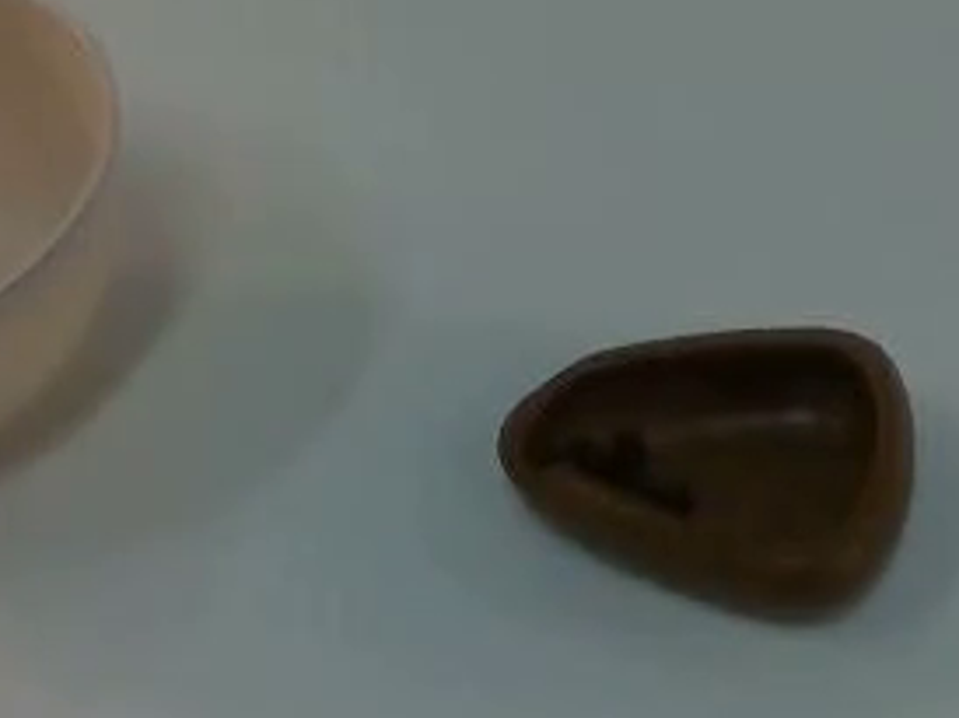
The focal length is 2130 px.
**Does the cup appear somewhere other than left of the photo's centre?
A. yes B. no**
A.

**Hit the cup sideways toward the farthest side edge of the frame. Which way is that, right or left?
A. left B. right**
A.

